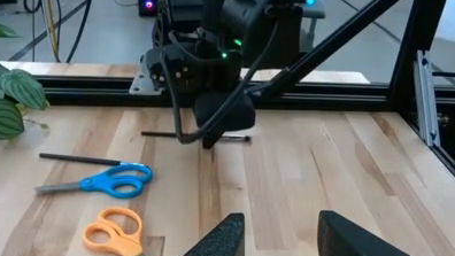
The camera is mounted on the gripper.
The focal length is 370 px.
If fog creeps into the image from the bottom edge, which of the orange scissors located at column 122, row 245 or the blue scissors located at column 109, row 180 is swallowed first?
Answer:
the orange scissors
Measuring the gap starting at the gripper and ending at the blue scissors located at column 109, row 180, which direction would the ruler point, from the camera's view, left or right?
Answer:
left
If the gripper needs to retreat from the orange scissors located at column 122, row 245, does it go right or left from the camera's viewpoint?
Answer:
right
